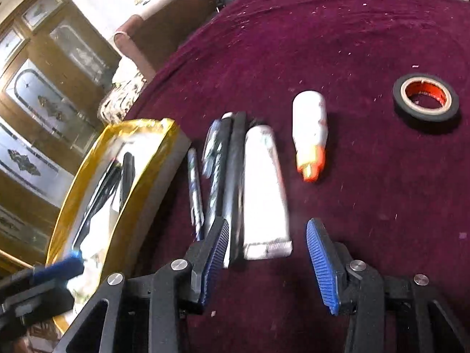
> After a left-right flip of the image, is the silver tube to the left or right of the red core?
right
> Suppose the silver tube is dragged straight away from the red core. Which way does it move in the camera's view, left or right?
left
